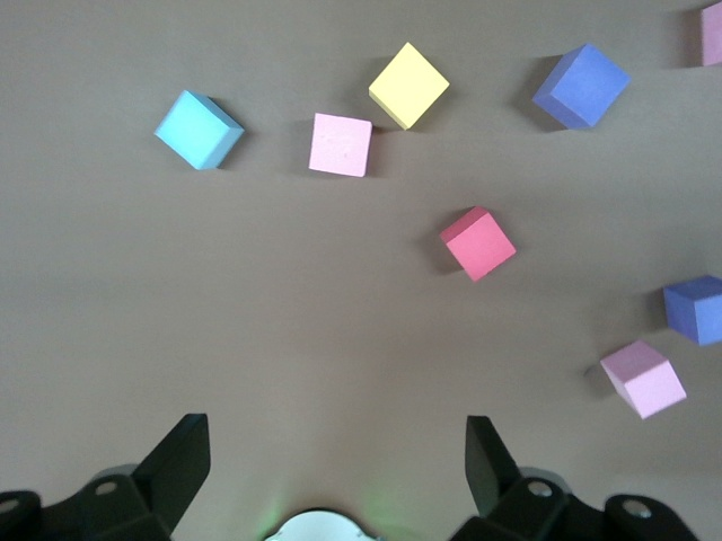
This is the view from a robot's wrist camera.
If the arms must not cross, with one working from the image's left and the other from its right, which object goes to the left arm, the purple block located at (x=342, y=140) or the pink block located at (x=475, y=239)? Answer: The purple block
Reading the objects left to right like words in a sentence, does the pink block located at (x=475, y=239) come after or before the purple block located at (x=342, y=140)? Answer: After
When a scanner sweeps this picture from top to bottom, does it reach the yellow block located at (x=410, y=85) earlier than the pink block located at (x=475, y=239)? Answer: Yes
